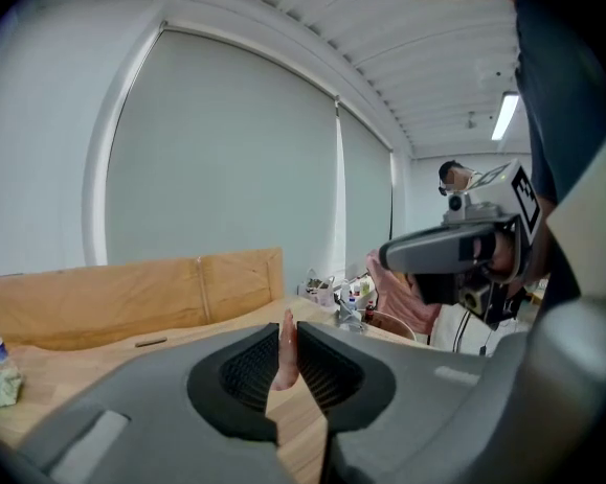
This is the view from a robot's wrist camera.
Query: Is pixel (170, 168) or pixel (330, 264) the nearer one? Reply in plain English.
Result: Pixel (170, 168) is closer to the camera.
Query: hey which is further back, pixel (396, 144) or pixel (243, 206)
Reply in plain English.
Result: Pixel (396, 144), it's more distant.
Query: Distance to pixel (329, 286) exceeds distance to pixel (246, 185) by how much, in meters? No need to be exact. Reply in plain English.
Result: The gap is 0.4 metres.
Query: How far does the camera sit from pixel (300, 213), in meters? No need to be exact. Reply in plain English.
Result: Close to 1.3 metres.
